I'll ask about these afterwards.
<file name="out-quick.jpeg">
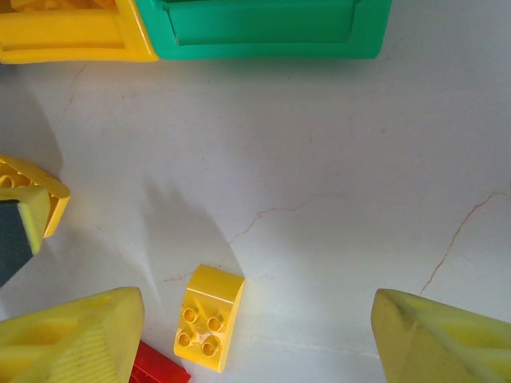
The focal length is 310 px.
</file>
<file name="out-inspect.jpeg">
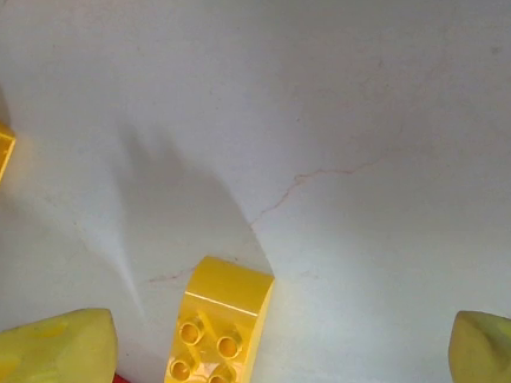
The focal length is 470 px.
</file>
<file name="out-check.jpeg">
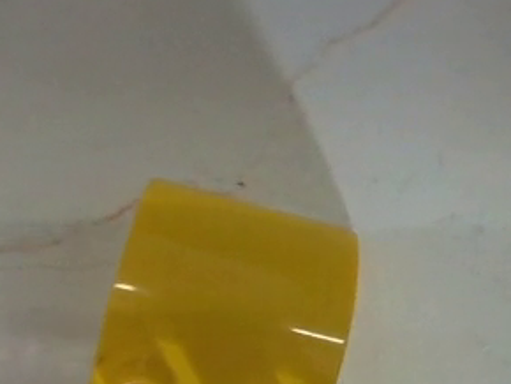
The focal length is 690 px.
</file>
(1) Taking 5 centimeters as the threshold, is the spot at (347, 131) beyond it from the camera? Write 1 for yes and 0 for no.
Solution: 1
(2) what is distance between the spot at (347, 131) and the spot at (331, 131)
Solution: 0.2 centimeters
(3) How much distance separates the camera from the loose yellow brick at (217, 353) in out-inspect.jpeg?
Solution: 18.3 centimeters
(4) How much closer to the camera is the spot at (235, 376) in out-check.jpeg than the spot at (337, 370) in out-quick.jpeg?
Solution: 10.1 centimeters
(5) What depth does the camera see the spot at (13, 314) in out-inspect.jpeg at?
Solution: 23.5 centimeters
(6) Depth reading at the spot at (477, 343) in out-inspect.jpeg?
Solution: 8.2 centimeters
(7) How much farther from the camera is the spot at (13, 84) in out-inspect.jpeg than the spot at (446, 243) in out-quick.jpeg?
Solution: 4.9 centimeters
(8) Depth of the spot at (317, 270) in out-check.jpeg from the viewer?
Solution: 9.5 centimeters
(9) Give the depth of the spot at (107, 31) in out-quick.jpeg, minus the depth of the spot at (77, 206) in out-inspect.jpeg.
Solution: -5.0 centimeters
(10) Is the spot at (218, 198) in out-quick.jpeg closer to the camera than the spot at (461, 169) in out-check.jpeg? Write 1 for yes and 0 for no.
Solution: 0
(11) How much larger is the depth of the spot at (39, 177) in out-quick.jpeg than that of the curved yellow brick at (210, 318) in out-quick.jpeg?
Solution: 3.7 centimeters
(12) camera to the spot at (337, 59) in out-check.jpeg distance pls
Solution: 9.9 centimeters
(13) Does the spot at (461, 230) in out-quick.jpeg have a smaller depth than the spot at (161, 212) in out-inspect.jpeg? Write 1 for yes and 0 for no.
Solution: 1
